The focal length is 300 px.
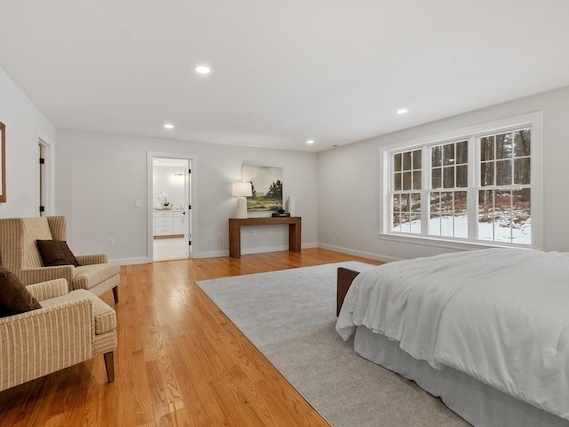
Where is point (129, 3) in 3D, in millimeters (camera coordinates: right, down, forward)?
(-1016, -1371, 1888)

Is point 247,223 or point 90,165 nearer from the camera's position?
point 90,165

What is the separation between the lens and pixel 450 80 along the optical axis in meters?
3.21

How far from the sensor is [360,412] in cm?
163

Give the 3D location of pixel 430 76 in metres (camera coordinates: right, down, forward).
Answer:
(1.48, -1.40, 3.10)

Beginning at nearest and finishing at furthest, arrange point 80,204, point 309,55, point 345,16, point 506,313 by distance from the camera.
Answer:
1. point 506,313
2. point 345,16
3. point 309,55
4. point 80,204

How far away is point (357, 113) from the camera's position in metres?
4.29

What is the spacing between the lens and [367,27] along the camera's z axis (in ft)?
7.31

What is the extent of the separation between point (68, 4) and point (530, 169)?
4.99 meters

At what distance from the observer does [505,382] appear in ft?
4.37

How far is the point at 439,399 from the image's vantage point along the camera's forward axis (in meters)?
1.73

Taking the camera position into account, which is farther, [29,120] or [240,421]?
[29,120]

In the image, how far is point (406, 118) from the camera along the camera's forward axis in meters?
4.58

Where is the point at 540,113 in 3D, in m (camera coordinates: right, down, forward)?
(3.04, -1.19, 3.68)

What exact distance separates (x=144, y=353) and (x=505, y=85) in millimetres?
4461

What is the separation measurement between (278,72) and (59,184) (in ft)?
13.7

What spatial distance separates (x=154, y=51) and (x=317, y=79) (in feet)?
5.19

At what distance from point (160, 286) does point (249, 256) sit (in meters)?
2.47

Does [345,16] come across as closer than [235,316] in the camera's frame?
Yes

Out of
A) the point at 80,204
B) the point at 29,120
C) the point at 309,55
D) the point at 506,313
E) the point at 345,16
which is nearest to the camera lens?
the point at 506,313

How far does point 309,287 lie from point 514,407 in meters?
2.57

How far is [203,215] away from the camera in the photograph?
19.7 ft

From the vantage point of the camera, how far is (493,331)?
1.43 m
